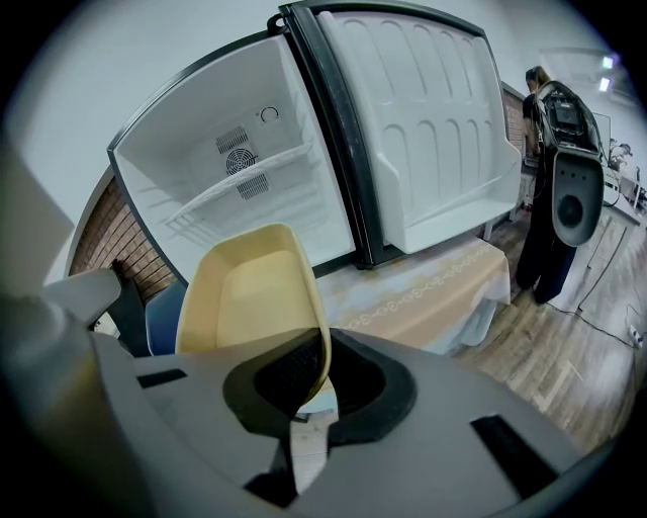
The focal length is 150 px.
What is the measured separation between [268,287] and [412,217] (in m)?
0.259

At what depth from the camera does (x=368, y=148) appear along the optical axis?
17.8cm

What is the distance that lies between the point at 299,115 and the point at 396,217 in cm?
25.7

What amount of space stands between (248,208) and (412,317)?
502mm

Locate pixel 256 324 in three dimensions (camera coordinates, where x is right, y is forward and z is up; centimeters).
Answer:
(-7.0, 14.2, -7.0)

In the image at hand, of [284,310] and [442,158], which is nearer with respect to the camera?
[284,310]

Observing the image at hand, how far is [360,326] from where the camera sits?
9.48 inches

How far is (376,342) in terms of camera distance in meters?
0.083

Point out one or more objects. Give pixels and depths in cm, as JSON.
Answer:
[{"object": "pale yellow rectangular plastic container", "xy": [243, 294], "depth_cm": 15.9}]

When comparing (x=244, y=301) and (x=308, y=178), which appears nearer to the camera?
(x=244, y=301)

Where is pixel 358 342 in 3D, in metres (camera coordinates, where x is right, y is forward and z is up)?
(0.020, 0.084, -0.052)

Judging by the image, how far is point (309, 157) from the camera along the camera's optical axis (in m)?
0.318

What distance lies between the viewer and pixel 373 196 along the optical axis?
0.703 ft

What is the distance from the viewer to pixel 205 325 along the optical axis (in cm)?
13.5

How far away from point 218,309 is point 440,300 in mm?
326

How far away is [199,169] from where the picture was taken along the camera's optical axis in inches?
13.37

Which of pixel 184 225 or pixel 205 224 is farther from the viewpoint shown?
pixel 205 224

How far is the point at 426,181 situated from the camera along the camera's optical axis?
217 millimetres
